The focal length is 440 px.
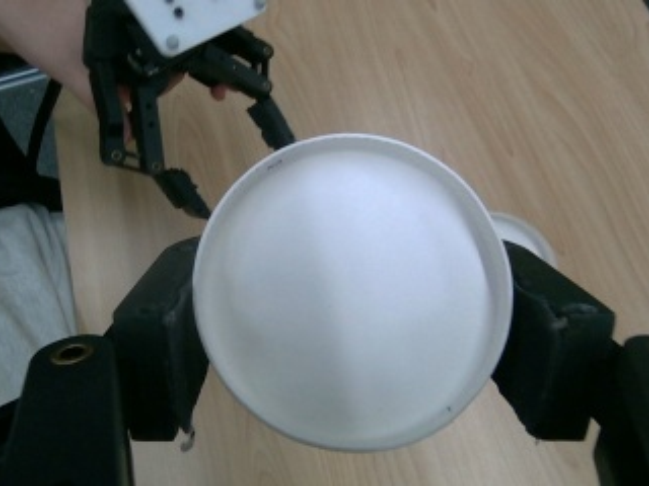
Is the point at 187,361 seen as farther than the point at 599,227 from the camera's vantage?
No

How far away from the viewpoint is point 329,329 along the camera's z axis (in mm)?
77

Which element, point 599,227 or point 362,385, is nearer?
point 362,385

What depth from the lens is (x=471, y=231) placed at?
0.080 m

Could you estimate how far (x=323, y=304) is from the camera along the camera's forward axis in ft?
0.255

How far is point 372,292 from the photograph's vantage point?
3.08 inches

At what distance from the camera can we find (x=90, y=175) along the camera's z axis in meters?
0.406

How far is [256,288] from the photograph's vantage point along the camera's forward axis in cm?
7.8

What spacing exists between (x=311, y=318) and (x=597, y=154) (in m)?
0.417

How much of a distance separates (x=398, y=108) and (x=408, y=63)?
0.052 meters

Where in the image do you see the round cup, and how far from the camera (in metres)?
(353,290), 0.078 metres

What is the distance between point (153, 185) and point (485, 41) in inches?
13.84

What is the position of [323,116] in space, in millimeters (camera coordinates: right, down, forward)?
(-1, -120, 419)

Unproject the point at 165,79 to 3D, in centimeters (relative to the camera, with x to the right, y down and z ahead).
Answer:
(-9.4, -9.7, 25.7)

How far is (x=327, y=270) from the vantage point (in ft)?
0.257

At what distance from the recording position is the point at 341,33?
44.6 centimetres

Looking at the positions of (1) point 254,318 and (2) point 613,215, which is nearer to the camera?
(1) point 254,318
